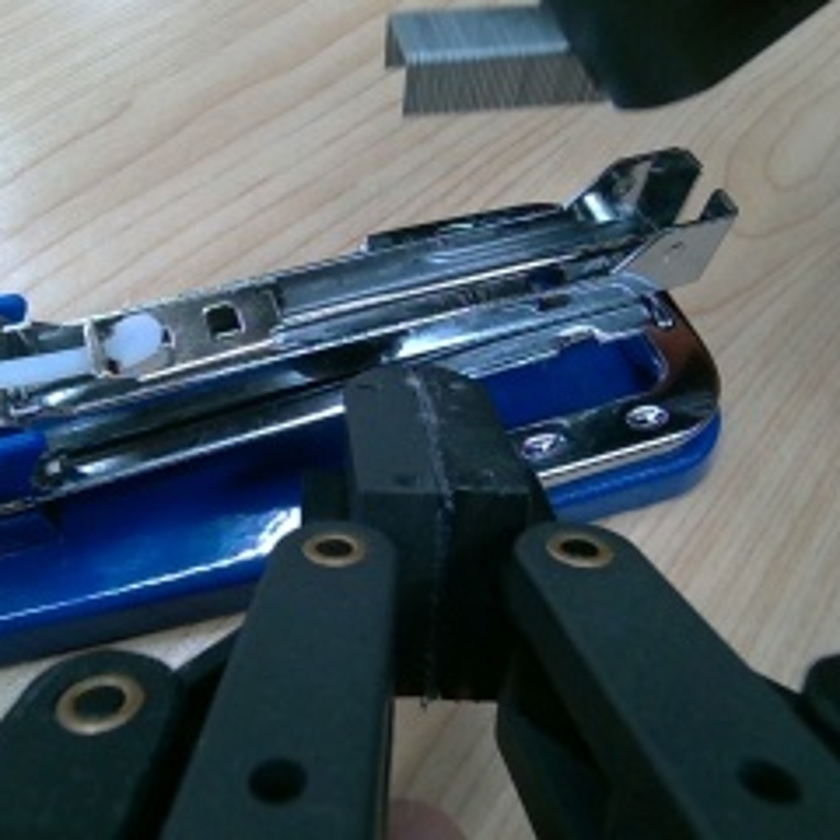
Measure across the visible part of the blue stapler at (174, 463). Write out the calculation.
Actual span: about 4.3 cm
Edges: (142, 308), (205, 613)
Span in the image = sqrt((205 - 142)^2 + (613 - 308)^2) = 311 px
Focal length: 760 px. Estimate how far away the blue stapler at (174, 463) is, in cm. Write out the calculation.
Depth = focal length * actual span / span in the image = 760 * 4.3 / 311 = 10.5 cm
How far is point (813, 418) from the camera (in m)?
0.136
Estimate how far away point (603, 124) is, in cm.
18.2
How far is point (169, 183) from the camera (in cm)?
16.5
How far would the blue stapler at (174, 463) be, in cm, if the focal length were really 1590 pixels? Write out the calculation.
Depth = focal length * actual span / span in the image = 1590 * 4.3 / 311 = 22.0 cm
